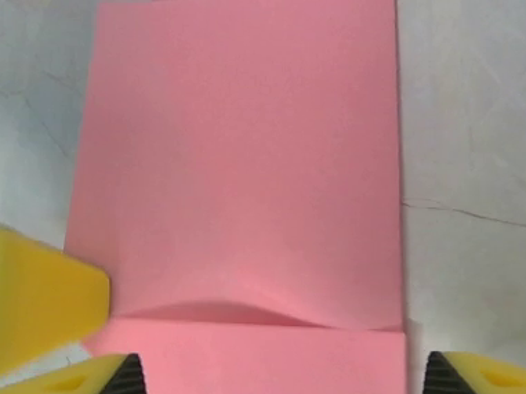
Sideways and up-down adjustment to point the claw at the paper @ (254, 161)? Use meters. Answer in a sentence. Along its own axes, the gripper should go toward the paper by 0.008m to the left and 0.005m up.
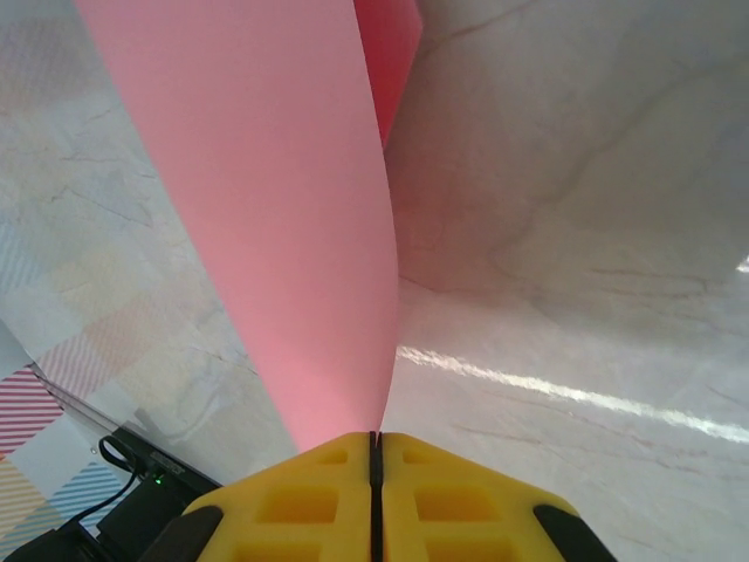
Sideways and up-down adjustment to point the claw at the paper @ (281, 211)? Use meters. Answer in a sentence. Along its own axes, the gripper should go toward the paper @ (281, 211) by 0.025m to the left and 0.036m up.
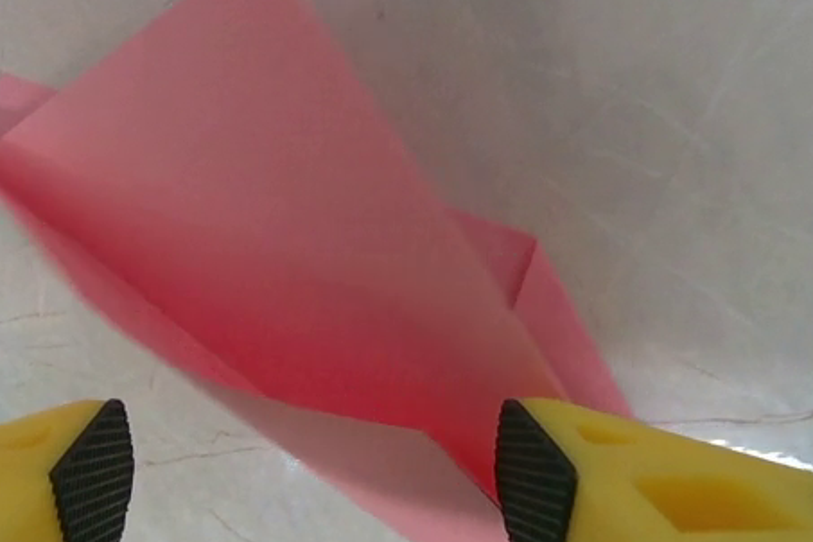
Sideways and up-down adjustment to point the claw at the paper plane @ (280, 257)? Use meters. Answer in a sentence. Along its own axes, the gripper should go toward the paper plane @ (280, 257) by 0.005m to the left and 0.006m up.
